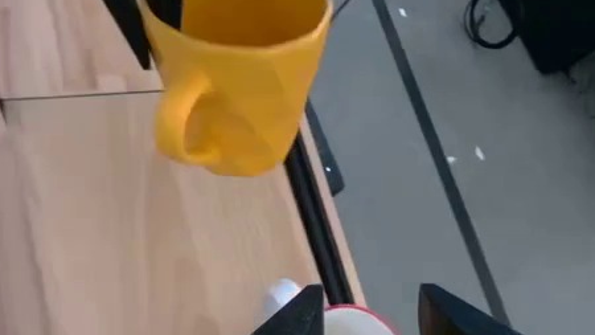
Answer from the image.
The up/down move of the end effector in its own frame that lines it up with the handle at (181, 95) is 4 cm up.
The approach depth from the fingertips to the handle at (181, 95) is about 9 cm.
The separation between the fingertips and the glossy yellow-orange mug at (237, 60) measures 13 cm.
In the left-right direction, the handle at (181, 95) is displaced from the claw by 8 cm to the left.
